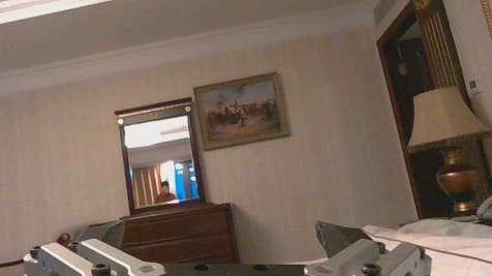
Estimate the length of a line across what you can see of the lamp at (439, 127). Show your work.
Actual span: about 54.1 cm
Edges: (415, 96), (479, 180)
Apparent span = sqrt((479 - 415)^2 + (180 - 96)^2) = 106 px
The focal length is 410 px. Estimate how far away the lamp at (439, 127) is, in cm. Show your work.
Depth = focal length * actual span / apparent span = 410 * 54.1 / 106 = 209.3 cm
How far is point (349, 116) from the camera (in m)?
3.438
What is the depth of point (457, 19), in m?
2.276
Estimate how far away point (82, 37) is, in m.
3.349
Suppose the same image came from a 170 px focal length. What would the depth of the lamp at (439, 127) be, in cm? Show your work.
Depth = focal length * actual span / apparent span = 170 * 54.1 / 106 = 86.8 cm
